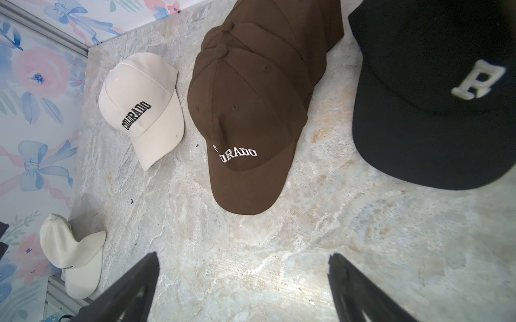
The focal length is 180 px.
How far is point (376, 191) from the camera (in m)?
0.251
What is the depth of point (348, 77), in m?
0.277
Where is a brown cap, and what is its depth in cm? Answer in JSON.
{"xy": [248, 113], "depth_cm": 20.8}
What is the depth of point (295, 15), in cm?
21.4
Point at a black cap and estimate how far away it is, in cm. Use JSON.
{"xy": [434, 115], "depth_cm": 20.6}
